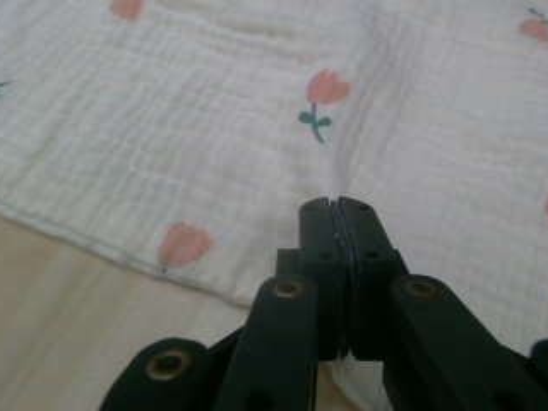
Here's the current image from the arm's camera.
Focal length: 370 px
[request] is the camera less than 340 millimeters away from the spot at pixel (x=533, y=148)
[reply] yes
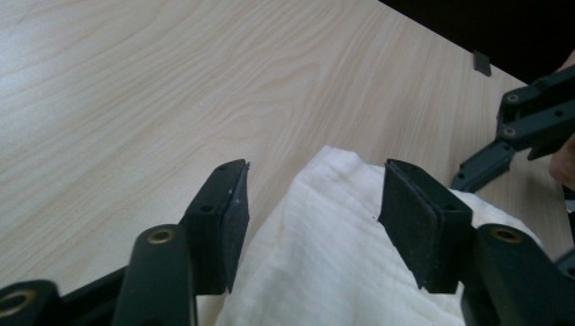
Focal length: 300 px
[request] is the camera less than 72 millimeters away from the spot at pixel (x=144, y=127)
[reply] no
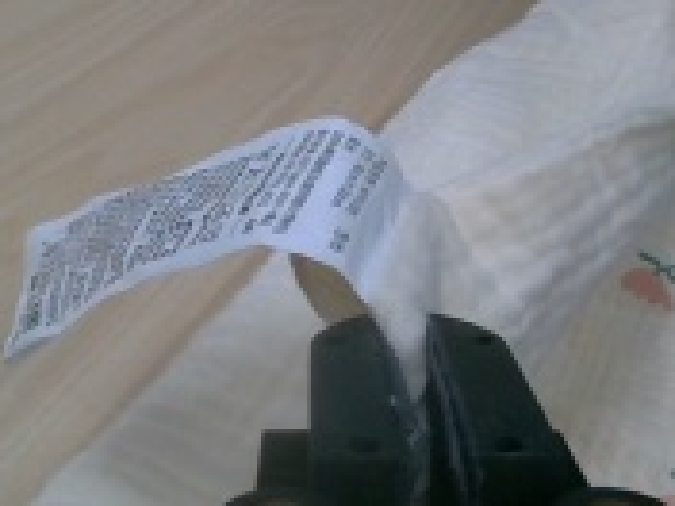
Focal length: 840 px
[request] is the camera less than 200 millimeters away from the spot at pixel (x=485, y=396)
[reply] yes
